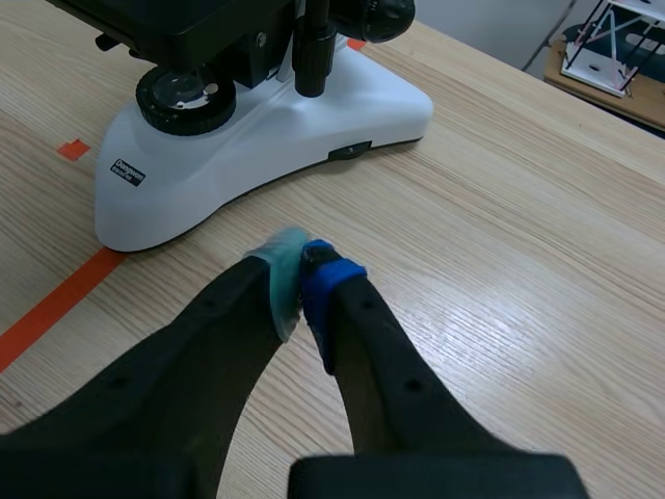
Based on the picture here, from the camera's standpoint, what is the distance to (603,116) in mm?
461

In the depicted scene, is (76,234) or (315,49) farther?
(76,234)

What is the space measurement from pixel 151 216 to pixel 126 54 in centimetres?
23.6

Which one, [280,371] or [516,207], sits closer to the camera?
[280,371]

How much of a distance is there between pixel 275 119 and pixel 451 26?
3.850ft

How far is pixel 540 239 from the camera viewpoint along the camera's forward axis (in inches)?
14.22

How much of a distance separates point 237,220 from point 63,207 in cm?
13.2

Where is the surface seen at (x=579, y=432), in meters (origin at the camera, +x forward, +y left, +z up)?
(0.281, -0.168, -0.130)

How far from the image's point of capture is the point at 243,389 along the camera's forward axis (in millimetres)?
101

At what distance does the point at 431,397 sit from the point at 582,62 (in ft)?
3.993

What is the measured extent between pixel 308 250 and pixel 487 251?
0.263 m

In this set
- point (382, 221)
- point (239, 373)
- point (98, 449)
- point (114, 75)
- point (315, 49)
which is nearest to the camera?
point (98, 449)

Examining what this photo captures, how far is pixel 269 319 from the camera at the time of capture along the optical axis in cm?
11.3

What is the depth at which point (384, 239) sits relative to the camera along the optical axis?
1.111 ft

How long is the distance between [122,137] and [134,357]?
0.251m

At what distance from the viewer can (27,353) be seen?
25.6cm

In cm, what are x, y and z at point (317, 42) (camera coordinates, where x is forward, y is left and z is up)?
(24.4, 1.3, 12.4)

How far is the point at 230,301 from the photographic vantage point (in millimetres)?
90

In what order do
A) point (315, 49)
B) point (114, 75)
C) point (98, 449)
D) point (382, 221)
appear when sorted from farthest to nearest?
point (114, 75) > point (382, 221) > point (315, 49) > point (98, 449)

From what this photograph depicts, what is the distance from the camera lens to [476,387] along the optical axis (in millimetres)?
287

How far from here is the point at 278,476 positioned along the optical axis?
243mm

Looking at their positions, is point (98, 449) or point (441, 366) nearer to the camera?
point (98, 449)

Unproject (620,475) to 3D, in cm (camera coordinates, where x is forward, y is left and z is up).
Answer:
(27.1, -19.0, -15.4)
